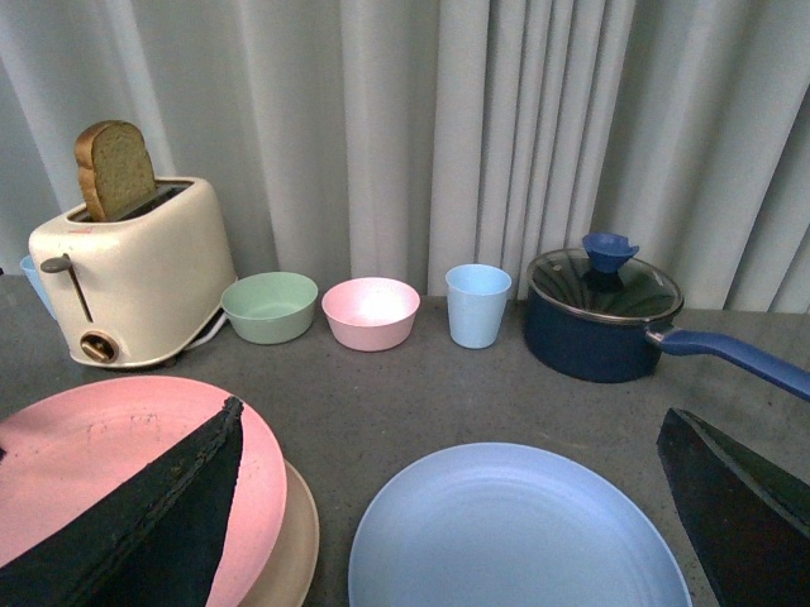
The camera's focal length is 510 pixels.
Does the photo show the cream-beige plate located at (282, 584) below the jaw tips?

Yes.

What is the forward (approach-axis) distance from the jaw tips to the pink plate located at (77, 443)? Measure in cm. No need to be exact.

22 cm.

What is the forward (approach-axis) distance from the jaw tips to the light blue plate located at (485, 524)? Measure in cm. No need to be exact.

18 cm.

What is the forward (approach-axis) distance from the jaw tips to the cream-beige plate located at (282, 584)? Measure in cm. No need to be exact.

12 cm.

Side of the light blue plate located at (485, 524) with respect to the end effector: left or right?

Right.

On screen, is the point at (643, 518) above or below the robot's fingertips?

Below.

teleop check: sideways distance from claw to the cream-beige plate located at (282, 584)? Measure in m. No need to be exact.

0.09 m to the left.

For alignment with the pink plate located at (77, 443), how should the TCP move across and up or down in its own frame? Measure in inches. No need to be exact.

11 in to the left; 9 in down.

